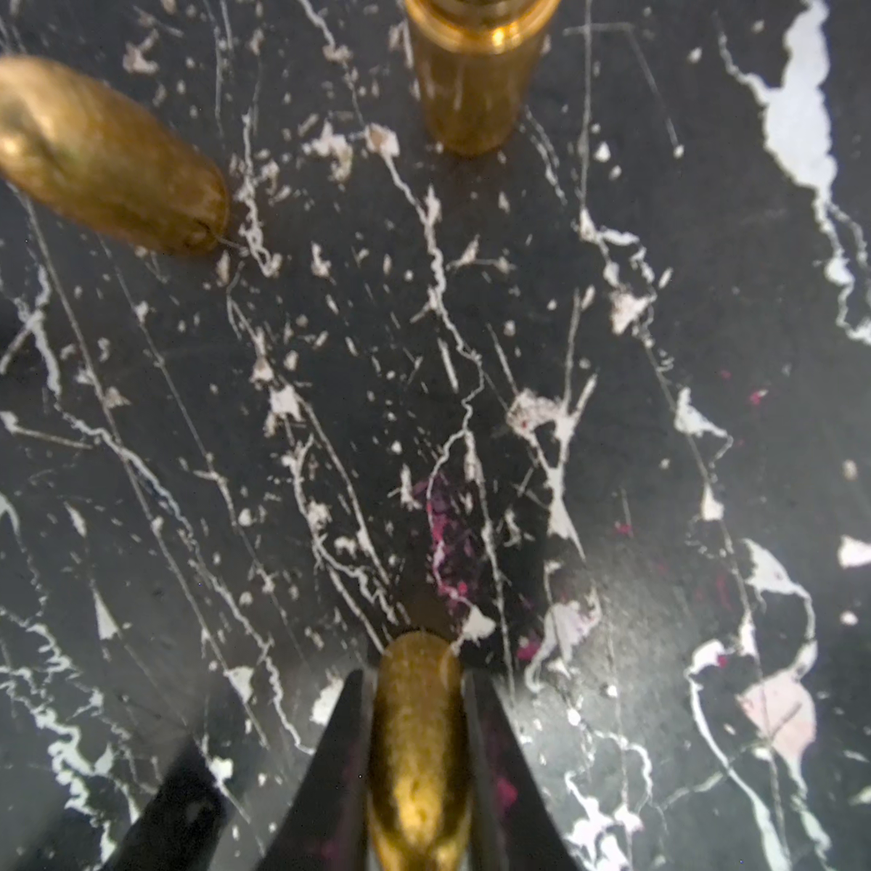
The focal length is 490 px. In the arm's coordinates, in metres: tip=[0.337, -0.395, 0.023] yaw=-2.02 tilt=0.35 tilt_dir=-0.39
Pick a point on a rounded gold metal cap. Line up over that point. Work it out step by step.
Rounded gold metal cap: at (417, 753)
Where the gripper would land: (428, 700)
Gap right in the picture ≈ -0.001 m
Gap up in the picture ≈ 0.005 m (measured in the arm's xy plane; from this camera angle, the point appears below the landing spot)
Picture right, in the arm's axes = (cos(yaw), sin(yaw)) = (cos(-2.02), sin(-2.02)) = (-0.434, -0.901)
Picture up, in the arm's axes = (-sin(yaw), cos(yaw)) = (0.901, -0.434)
Move = gap right · picture right + gap up · picture up = -0.001 · (-0.434, -0.901) + 0.005 · (0.901, -0.434) = (0.005, -0.001) m
Goal = tip + move = (0.337, -0.395) + (0.005, -0.001) = (0.342, -0.396) m
Distance to move = √(0.005² + (-0.001)²) = 0.005 m
Lined up before the move (within 0.02 m)? 0.005 < 0.02, so yes
